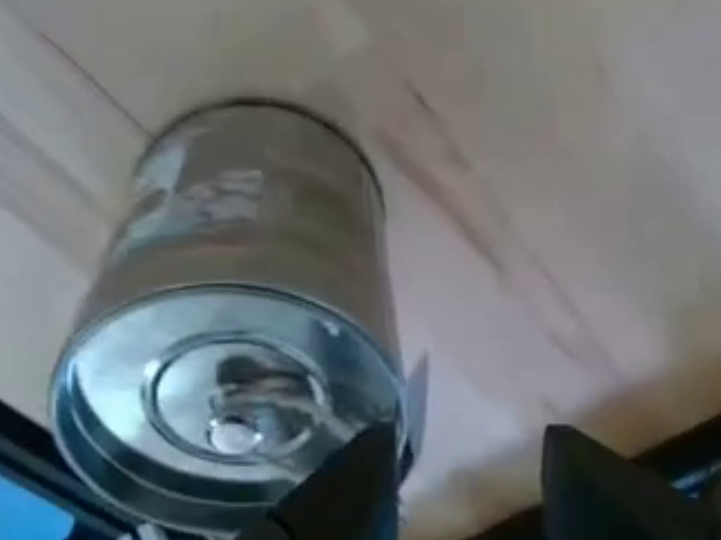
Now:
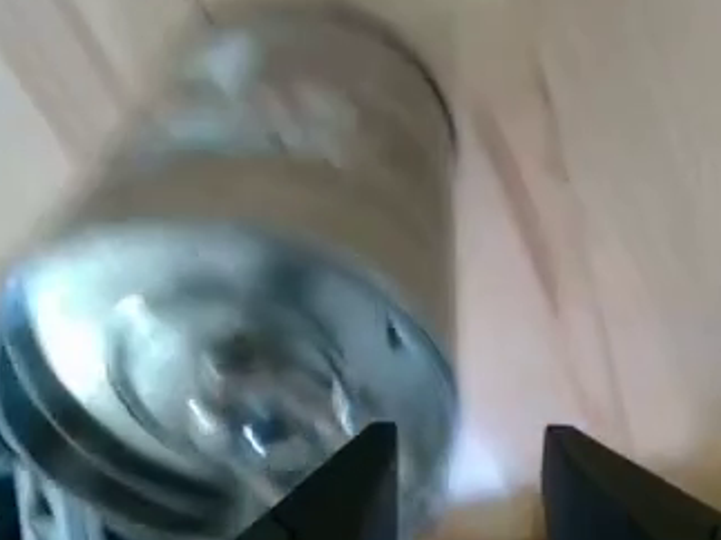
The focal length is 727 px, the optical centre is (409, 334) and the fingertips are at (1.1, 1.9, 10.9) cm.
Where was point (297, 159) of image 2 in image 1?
[222, 226]
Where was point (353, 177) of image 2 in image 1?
[273, 224]
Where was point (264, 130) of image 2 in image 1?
[195, 211]
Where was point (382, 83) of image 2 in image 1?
[282, 146]
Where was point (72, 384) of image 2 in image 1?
[122, 434]
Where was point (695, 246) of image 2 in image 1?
[595, 188]
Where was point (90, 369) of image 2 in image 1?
[133, 418]
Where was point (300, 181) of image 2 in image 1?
[234, 241]
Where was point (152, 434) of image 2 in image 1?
[193, 449]
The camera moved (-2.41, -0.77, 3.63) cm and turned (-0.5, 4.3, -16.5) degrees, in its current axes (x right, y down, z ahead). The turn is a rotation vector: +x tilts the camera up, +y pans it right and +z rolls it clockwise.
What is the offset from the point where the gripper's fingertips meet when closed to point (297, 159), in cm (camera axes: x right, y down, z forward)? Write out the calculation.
Same point in image 1: (222, 226)
Lens distortion: small
Without the rotation = (222, 226) rotated by (0.5, -4.3, 16.5) degrees = (204, 160)
Disparity in x = 204 - 297 = -93 px
Pixels from centre = 204 - 409 = -205 px
Depth = (focal length * move right - pixels from centre * move ahead) / disparity = (727 * (-2.41) - (-205) * 3.63) / (-93) = (-1752.07 - (-744.15)) / (-93) = -1007.92 / (-93) = 10.8 cm
Right of the camera = (x - centre x) * depth / focal length = (297 - 409) * 10.8 / 727 = -1.7 cm
Down from the camera = (y - centre y) * depth / focal length = (159 - 334) * 10.8 / 727 = -2.6 cm
Offset = (right, down, depth) - fingertips = (-1.7, -2.6, 10.8) - (1.1, 1.9, 10.9) = (-2.8, -4.5, -0.1) cm
Between the fingers? no
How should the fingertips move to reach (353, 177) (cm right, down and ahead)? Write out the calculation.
Same point in image 1: (273, 224)
Lens distortion: small
Without the rotation = (273, 224) rotated by (0.5, -4.3, 16.5) degrees = (255, 173)
Disparity in x = 255 - 353 = -98 px
Pixels from centre = 255 - 409 = -154 px
Depth = (focal length * move right - pixels from centre * move ahead) / disparity = (727 * (-2.41) - (-154) * 3.63) / (-98) = (-1752.07 - (-559.02)) / (-98) = -1193.05 / (-98) = 12.2 cm
Right of the camera = (x - centre x) * depth / focal length = (353 - 409) * 12.2 / 727 = -0.9 cm
Down from the camera = (y - centre y) * depth / focal length = (177 - 334) * 12.2 / 727 = -2.6 cm
Offset = (right, down, depth) - fingertips = (-0.9, -2.6, 12.2) - (1.1, 1.9, 10.9) = (-2.0, -4.5, 1.3) cm
Between the fingers? no
